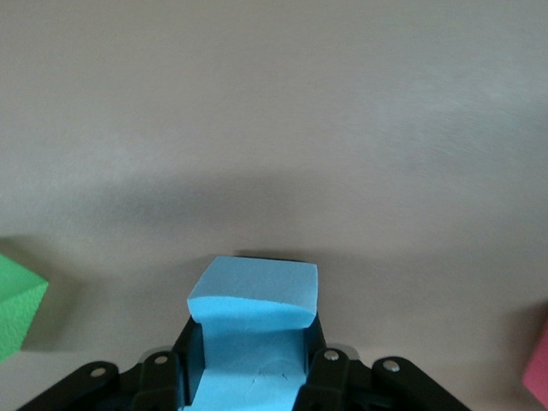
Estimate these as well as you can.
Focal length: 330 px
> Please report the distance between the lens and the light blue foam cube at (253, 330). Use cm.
Its depth is about 13.7 centimetres.
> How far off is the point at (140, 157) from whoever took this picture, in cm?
Depth: 20.7 centimetres.
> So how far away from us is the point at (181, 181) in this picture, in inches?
Depth: 8.1 inches.
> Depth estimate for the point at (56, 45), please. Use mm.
I'd estimate 203 millimetres.
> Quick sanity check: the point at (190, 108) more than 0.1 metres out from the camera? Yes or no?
Yes.
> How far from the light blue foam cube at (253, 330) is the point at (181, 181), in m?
They're about 0.109 metres apart.
